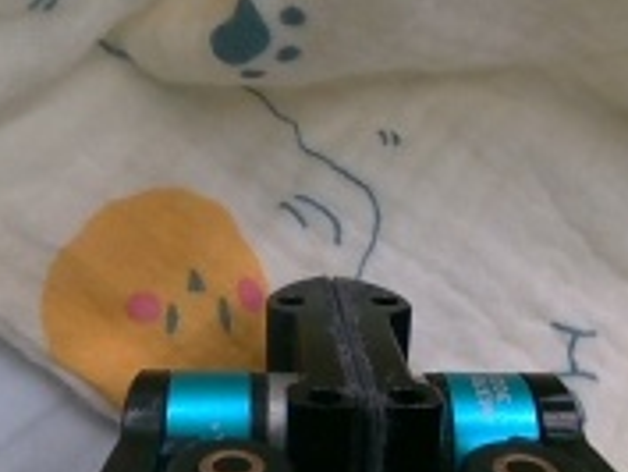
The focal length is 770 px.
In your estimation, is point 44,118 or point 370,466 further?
point 44,118

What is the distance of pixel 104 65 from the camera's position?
0.102 meters

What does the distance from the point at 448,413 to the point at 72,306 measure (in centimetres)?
4.6

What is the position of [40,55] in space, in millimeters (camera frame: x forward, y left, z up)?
(94, 33, 22)

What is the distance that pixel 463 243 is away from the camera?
11.4 cm

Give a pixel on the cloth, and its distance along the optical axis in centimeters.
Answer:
(494,133), 12.4 centimeters

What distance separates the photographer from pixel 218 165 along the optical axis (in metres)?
0.105

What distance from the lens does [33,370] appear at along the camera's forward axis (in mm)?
101

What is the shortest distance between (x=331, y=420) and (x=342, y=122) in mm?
54

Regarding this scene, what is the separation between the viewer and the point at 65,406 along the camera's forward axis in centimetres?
10.0

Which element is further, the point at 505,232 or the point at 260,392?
the point at 505,232

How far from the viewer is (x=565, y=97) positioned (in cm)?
12.7

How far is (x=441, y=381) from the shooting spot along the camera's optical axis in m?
0.082

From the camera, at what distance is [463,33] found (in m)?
0.112

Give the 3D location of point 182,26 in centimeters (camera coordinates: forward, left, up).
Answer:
(10.1, 1.7, 2.7)

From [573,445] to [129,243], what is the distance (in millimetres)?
56

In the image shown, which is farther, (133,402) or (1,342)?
(1,342)

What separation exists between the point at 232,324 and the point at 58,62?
39 mm
